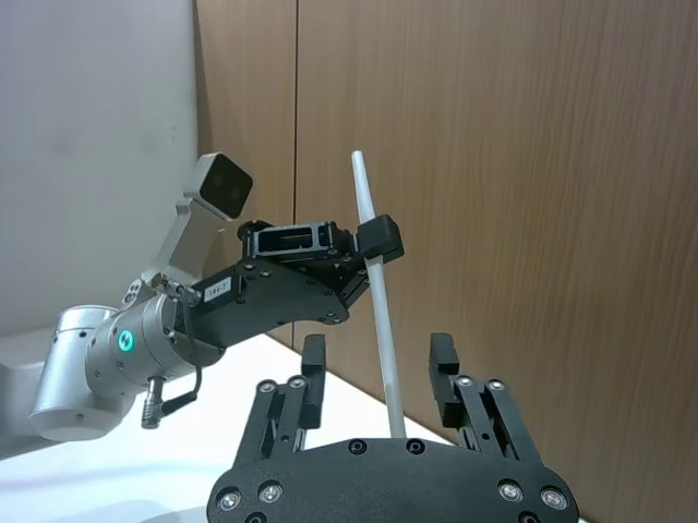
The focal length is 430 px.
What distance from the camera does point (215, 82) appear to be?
33.14 inches

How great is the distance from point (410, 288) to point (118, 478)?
15.40 inches

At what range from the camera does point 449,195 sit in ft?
1.59

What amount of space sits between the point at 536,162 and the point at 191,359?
1.142 feet

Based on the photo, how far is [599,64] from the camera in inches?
14.14

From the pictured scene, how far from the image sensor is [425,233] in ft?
1.69

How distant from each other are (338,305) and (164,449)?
14.76 inches

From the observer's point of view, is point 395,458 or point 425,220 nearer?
point 395,458

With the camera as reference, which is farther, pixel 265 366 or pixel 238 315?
pixel 265 366

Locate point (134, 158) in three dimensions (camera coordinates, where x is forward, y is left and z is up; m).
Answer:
(0.855, 0.435, 0.208)

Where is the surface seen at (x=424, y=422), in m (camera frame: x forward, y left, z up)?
(0.558, -0.096, -0.210)

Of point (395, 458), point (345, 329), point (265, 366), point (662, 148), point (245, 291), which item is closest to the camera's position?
point (395, 458)

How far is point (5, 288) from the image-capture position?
769mm

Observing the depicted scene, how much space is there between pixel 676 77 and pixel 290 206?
1.718 feet

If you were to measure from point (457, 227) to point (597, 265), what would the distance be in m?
0.15

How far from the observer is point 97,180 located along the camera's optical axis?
2.698 ft

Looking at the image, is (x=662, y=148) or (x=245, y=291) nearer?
(x=245, y=291)

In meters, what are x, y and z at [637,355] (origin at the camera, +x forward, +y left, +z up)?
(0.366, -0.247, -0.081)

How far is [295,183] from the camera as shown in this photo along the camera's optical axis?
2.284 feet

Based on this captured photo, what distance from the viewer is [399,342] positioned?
1.872 feet

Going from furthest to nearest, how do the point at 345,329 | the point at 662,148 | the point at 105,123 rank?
the point at 105,123
the point at 345,329
the point at 662,148

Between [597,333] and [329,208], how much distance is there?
386mm

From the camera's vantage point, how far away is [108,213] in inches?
33.42
